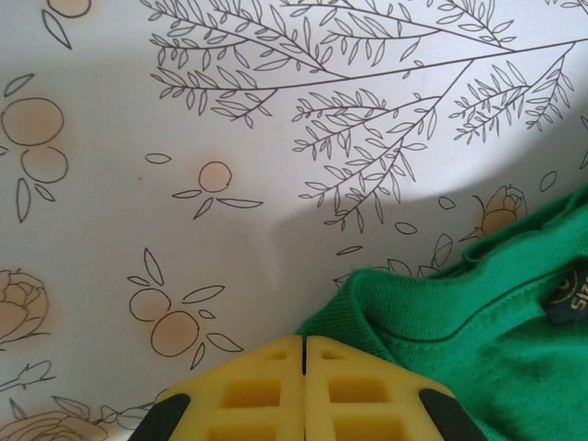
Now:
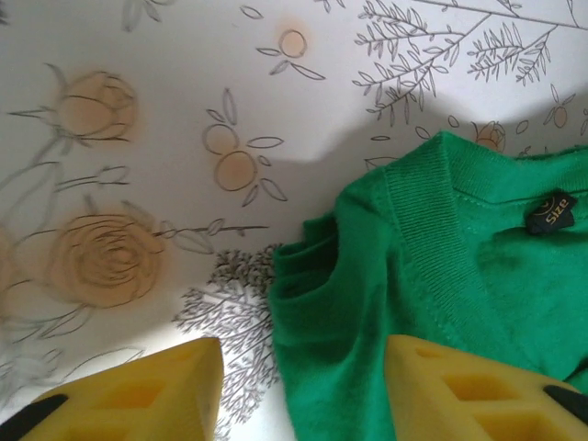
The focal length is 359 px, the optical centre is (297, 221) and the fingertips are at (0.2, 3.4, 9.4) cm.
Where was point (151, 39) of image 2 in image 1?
[48, 223]
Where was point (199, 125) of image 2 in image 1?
[122, 296]
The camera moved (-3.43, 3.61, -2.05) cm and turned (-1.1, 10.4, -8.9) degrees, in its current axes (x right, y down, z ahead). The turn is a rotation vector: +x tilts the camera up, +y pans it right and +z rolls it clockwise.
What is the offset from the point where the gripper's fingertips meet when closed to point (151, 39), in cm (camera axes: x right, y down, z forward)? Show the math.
In image 1: (48, 223)
Lens distortion: small
With the camera's turn undone = (48, 223) rotated by (1.1, -10.4, 8.9) degrees = (-60, 165)
Disparity in x = -60 - 151 = -211 px
Pixels from centre = -60 - 297 = -357 px
Depth = (focal length * move right - pixels from centre * move ahead) / disparity = (359 * (-3.43) - (-357) * (-2.05)) / (-211) = (-1231.37 - 731.85) / (-211) = -1963.22 / (-211) = 9.3 cm
Right of the camera = (x - centre x) * depth / focal length = (151 - 297) * 9.3 / 359 = -3.8 cm
Down from the camera = (y - centre y) * depth / focal length = (39 - 221) * 9.3 / 359 = -4.7 cm
Offset = (right, down, depth) - fingertips = (-3.8, -4.7, 9.3) - (0.2, 3.4, 9.4) = (-4.0, -8.1, -0.1) cm
Is that point where the fingertips would close? no
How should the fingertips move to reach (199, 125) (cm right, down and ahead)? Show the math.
In image 1: (122, 296)
Lens distortion: small
With the camera's turn undone = (122, 296) rotated by (1.1, -10.4, 8.9) degrees = (23, 261)
Disparity in x = 23 - 199 = -176 px
Pixels from centre = 23 - 297 = -274 px
Depth = (focal length * move right - pixels from centre * move ahead) / disparity = (359 * (-3.43) - (-274) * (-2.05)) / (-176) = (-1231.37 - 561.7) / (-176) = -1793.07 / (-176) = 10.2 cm
Right of the camera = (x - centre x) * depth / focal length = (199 - 297) * 10.2 / 359 = -2.8 cm
Down from the camera = (y - centre y) * depth / focal length = (125 - 221) * 10.2 / 359 = -2.7 cm
Offset = (right, down, depth) - fingertips = (-2.8, -2.7, 10.2) - (0.2, 3.4, 9.4) = (-3.0, -6.1, 0.8) cm
Is that point where the fingertips would close? no
